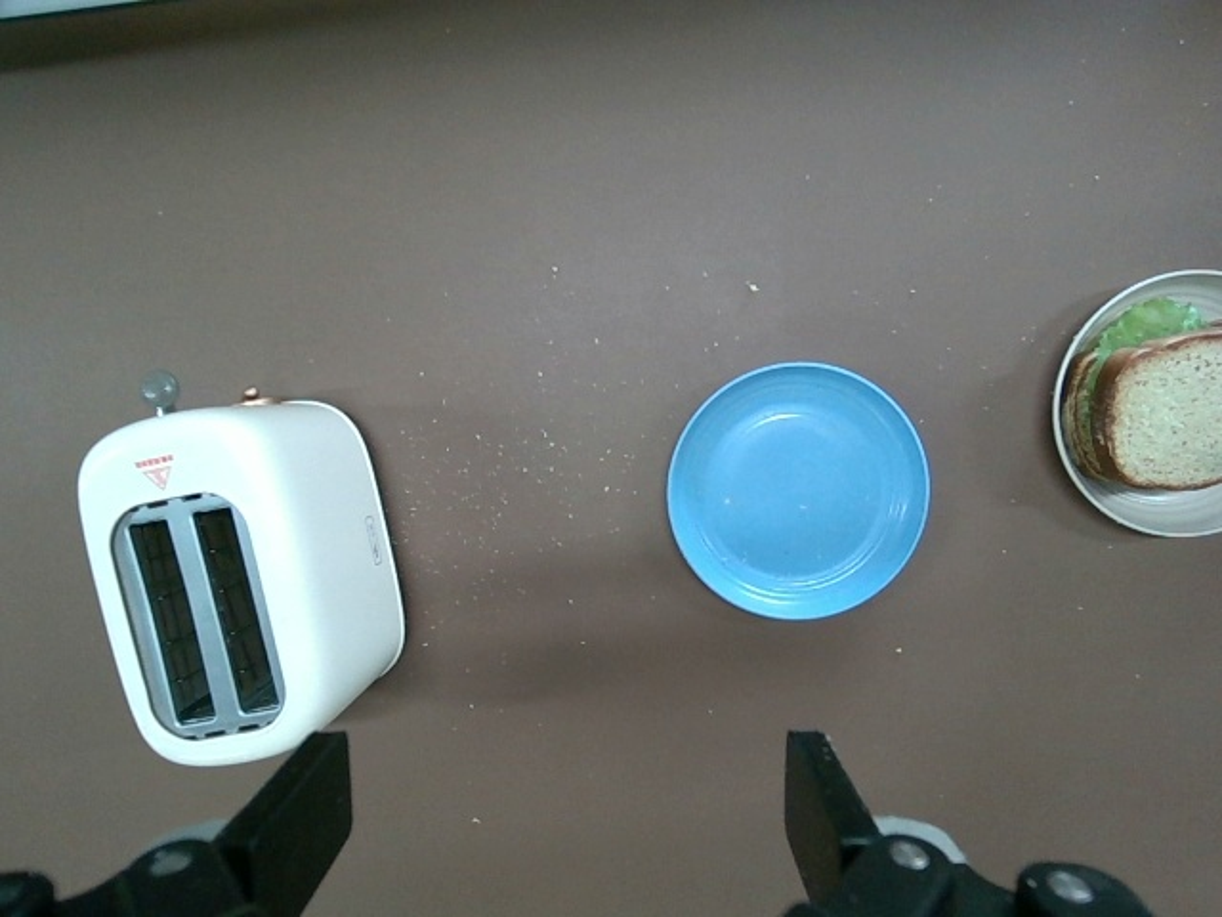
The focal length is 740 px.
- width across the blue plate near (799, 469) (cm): 20
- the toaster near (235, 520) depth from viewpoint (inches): 17
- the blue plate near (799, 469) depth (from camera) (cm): 58
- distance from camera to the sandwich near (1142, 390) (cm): 50
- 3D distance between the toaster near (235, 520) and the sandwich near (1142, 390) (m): 0.60
